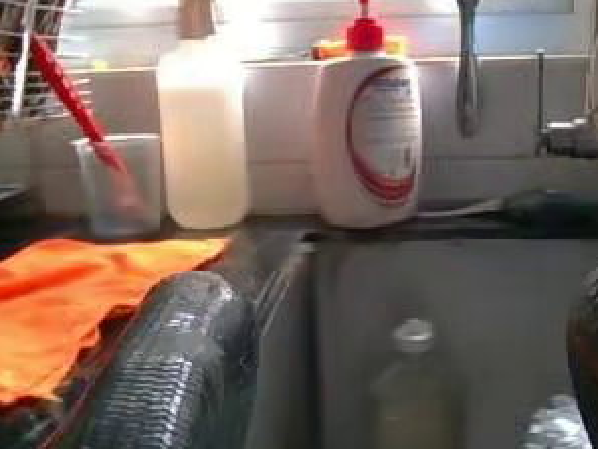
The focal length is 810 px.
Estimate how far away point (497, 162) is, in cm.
68.3
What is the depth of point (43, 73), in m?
0.566
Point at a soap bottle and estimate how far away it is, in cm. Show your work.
Pixel: (198, 77)
Opposite edges: (159, 99), (244, 96)
Apparent span = sqrt((244 - 159)**2 + (99 - 96)**2) = 85 px
Real span ~ 6.7 cm
Depth = focal length * real span / apparent span = 810 * 6.7 / 85 = 63.8 cm
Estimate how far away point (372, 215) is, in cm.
63.4
